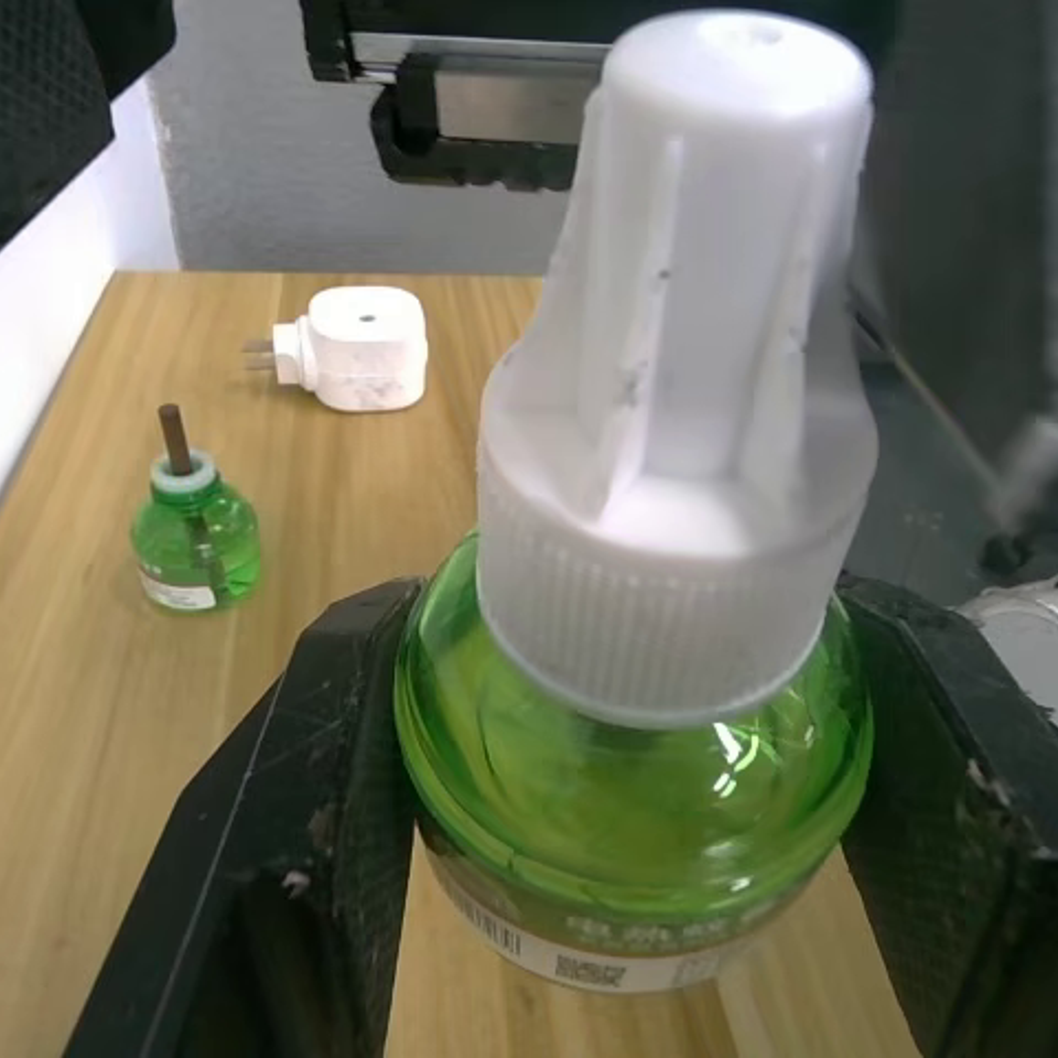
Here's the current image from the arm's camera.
Q1. What's the distance from my viewpoint to the white cap, in inches? Answer in JSON.
A1. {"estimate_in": 2.1}

Q2. width of the capless liquid bottle, in inches? Answer in JSON.
A2. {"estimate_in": 1.4}

Q3. Tell me how wide the white mosquito repellent heater is. Measure in inches. Answer in JSON.
A3. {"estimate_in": 2.2}

Q4. How do the white mosquito repellent heater and the capless liquid bottle compare, which is closer to the camera? Answer in JSON.
A4. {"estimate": "capless liquid bottle"}

